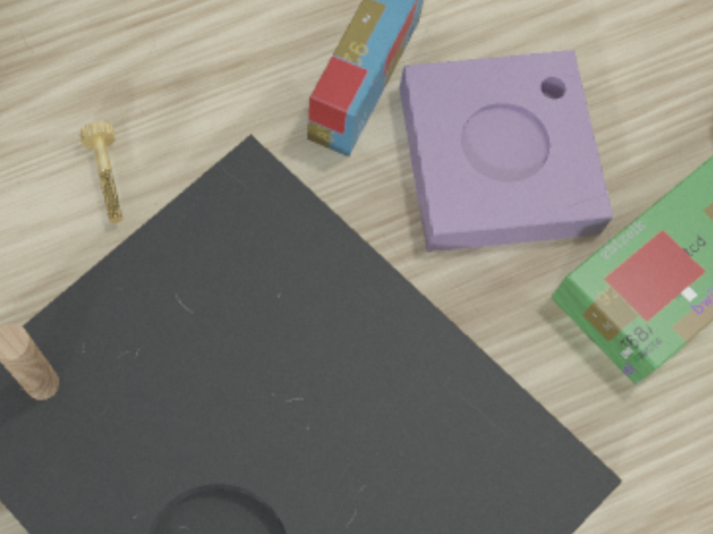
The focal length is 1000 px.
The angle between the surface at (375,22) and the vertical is 90 deg.
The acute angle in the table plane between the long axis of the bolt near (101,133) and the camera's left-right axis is 74 deg.
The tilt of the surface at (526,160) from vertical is 89 deg.
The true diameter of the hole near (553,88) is 1.1 centimetres.
